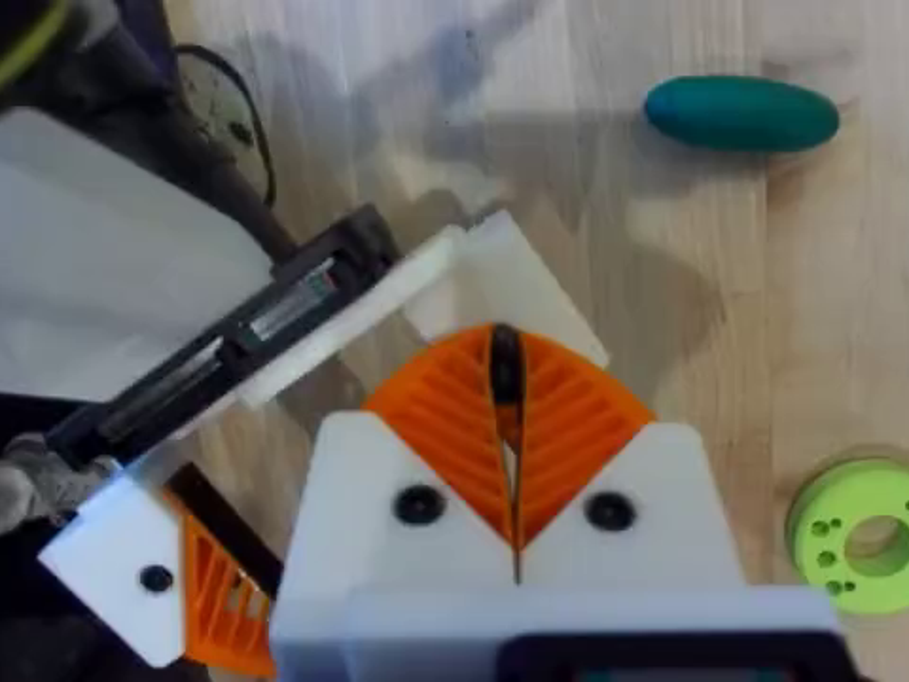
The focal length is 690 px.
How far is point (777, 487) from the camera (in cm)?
39.3
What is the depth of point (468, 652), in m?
0.10
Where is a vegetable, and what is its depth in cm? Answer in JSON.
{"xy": [743, 114], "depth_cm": 31.5}
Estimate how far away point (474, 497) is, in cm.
14.3
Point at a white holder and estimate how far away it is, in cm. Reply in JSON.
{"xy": [525, 285], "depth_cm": 19.4}
